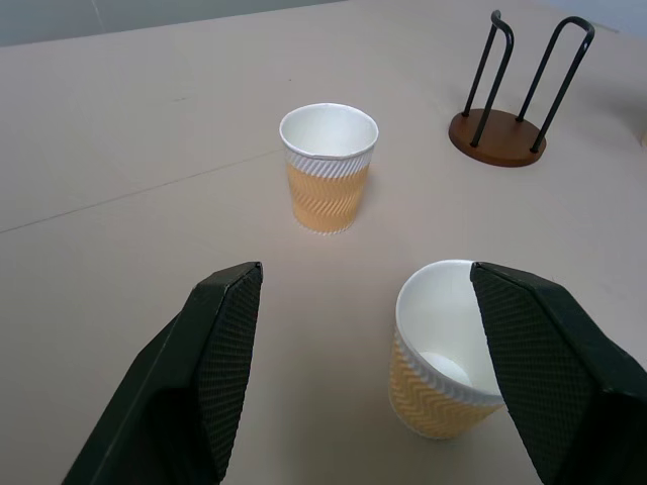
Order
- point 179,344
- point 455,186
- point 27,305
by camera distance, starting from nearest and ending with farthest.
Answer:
point 179,344, point 27,305, point 455,186

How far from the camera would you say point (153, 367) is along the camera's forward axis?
0.063 m

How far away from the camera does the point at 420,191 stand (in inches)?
13.97

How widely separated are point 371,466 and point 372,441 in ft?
0.040

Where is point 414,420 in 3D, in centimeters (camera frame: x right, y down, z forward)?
(4.6, 8.9, 19.9)

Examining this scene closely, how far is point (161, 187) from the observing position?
1.128 feet

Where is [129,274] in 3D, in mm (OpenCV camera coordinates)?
(-135, 21, 277)

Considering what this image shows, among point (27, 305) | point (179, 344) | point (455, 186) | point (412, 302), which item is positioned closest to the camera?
point (179, 344)

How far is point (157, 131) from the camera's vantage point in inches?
15.92

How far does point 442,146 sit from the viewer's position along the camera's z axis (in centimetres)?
40.7

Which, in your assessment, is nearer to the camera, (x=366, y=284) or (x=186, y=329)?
(x=186, y=329)

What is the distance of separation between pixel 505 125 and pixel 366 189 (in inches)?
7.50

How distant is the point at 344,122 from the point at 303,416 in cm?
20.7

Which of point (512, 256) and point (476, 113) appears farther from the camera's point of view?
point (476, 113)

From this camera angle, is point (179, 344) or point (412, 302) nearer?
point (179, 344)

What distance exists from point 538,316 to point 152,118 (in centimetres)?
43.9

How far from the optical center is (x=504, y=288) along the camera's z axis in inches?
3.43

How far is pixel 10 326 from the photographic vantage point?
247 mm

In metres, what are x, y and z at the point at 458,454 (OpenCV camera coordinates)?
(0.070, 0.109, 0.204)

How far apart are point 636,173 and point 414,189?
0.762 feet

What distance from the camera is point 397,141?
0.408m

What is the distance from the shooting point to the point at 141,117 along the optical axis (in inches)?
16.64

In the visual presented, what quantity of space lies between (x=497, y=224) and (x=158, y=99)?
0.386 meters
